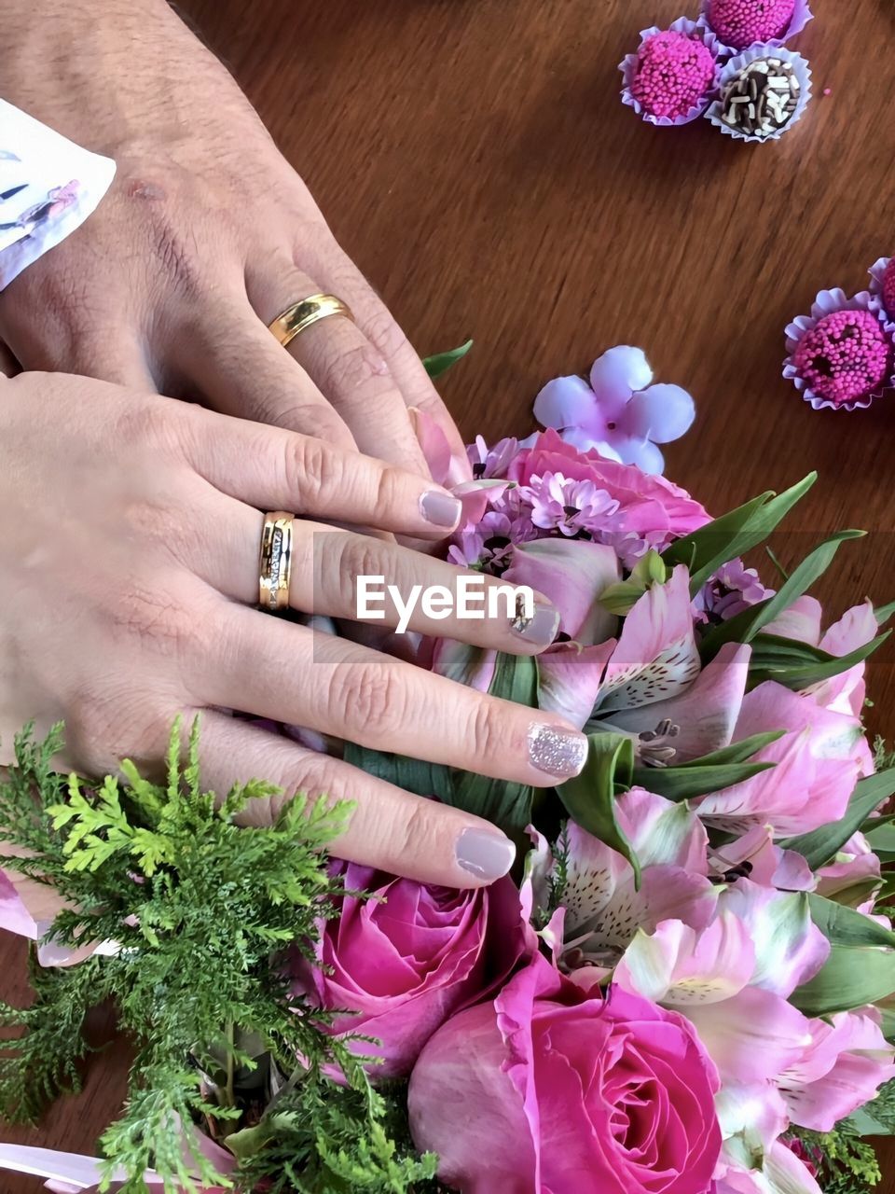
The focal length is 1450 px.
Could a parallel gripper set to 1 centimetre close around the chocolate truffle with sprinkles at pixel (x=672, y=75)? Return a boolean. False
Which is nearer to us in this shot, the pink alstroemeria flower at pixel (x=613, y=881) or the chocolate truffle with sprinkles at pixel (x=672, y=75)? Of the chocolate truffle with sprinkles at pixel (x=672, y=75) and the pink alstroemeria flower at pixel (x=613, y=881), the one nearer the lens is the pink alstroemeria flower.
distance camera the magenta rose at pixel (x=410, y=959) Seen from the camera, the magenta rose at pixel (x=410, y=959) lies at a depth of 26.7 centimetres.
